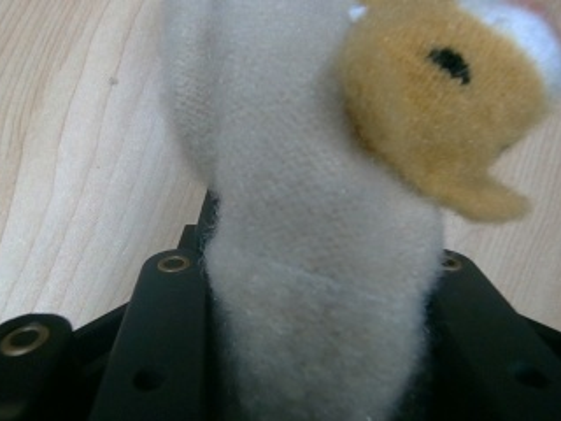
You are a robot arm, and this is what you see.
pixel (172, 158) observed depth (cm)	16.5
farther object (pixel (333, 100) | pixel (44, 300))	pixel (44, 300)
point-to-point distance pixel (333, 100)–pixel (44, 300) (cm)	14.7
